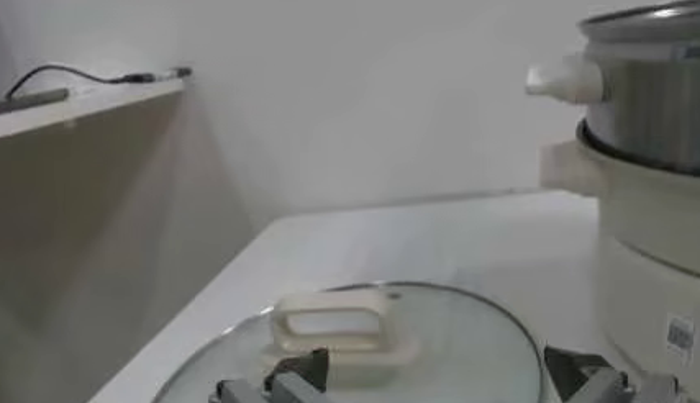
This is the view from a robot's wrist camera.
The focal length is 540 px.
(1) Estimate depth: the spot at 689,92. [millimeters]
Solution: The camera is 242 millimeters from the spot at 689,92.
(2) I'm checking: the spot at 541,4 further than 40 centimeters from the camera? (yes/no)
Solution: yes
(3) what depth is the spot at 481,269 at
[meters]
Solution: Around 0.512 meters.
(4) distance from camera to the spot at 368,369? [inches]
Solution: About 15.5 inches.
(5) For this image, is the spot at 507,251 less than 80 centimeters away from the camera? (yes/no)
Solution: yes
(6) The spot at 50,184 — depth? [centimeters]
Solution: The depth is 86.9 centimeters.
